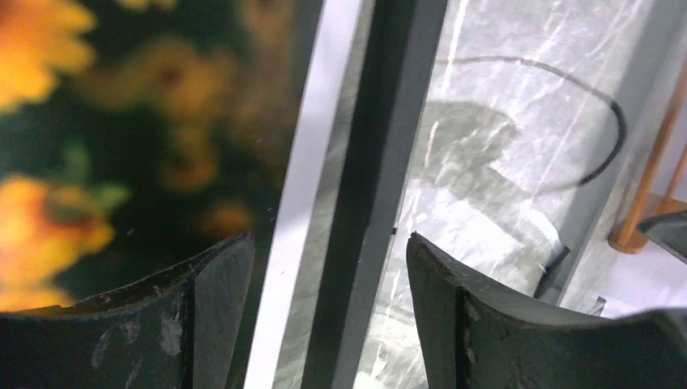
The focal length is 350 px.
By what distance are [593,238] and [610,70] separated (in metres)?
0.27

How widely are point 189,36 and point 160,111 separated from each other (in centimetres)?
2.6

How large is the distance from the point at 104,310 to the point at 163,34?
0.276 feet

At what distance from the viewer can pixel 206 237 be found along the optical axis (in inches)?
5.59

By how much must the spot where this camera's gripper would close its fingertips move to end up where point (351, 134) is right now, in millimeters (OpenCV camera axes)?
(10, -47, 19)

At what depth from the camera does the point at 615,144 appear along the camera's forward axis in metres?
0.40

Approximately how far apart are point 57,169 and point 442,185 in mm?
197

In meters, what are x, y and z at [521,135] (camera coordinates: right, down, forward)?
(0.137, -0.047, 0.266)

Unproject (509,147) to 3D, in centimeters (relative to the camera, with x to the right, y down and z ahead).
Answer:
(12.6, -3.7, 26.2)

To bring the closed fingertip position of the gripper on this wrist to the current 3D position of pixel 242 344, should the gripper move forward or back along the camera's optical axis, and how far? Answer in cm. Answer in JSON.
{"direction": "forward", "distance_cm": 2.5}

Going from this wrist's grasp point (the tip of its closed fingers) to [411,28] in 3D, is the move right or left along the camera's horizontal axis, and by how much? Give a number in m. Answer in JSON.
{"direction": "right", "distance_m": 0.034}

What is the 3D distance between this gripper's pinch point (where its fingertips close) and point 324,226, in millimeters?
32

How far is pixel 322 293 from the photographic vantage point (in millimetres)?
197

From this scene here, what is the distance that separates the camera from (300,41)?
0.14 metres

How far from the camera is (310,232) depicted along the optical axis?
0.18m

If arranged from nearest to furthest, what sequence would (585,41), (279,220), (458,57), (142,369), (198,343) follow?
(142,369), (198,343), (279,220), (458,57), (585,41)

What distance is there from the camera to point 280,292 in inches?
6.97

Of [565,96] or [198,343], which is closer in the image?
[198,343]

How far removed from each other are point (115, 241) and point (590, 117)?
0.39 meters

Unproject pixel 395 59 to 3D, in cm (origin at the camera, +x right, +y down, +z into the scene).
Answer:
(2.2, -5.7, 14.6)

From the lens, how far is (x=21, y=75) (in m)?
0.09

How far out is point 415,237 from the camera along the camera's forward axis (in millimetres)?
137

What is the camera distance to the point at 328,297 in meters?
0.19

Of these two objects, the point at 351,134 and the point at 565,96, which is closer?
the point at 351,134

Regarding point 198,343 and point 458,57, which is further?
point 458,57

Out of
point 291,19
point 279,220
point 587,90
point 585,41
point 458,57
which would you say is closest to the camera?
point 291,19

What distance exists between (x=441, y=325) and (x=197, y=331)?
66mm
